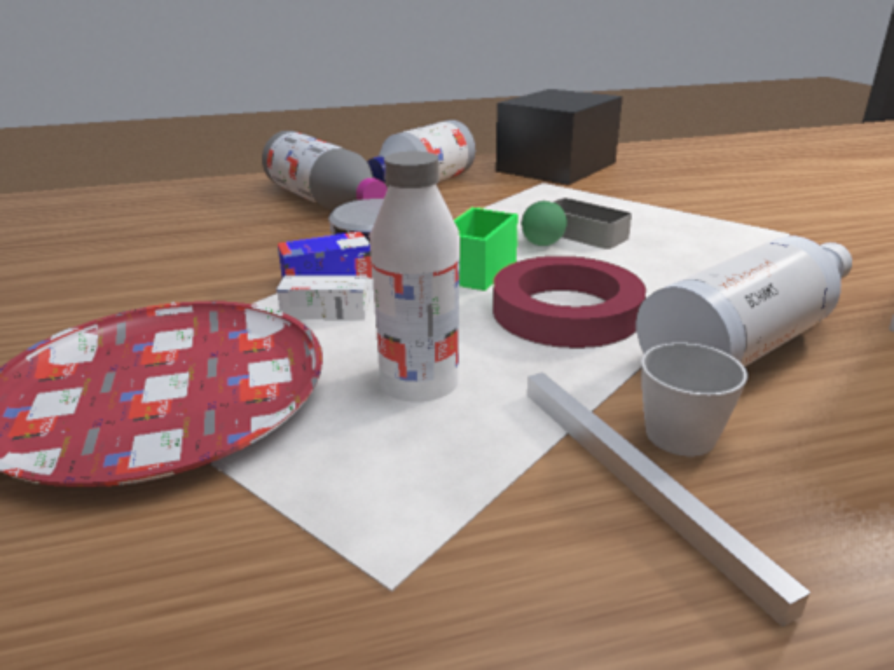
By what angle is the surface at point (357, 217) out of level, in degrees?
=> approximately 1 deg
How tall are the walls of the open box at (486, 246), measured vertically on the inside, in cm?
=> approximately 4 centimeters
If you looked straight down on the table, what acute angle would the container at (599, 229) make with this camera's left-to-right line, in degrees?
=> approximately 42 deg
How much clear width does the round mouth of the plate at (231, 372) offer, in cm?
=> approximately 20 centimeters
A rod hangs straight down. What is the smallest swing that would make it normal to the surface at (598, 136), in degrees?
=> approximately 90 deg
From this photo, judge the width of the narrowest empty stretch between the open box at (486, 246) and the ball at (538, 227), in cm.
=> approximately 3 centimeters
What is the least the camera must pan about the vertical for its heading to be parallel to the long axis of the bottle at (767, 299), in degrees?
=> approximately 52 deg
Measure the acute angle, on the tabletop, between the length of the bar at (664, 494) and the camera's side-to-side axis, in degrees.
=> approximately 63 deg
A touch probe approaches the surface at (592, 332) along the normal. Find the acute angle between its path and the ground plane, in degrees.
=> approximately 0 deg
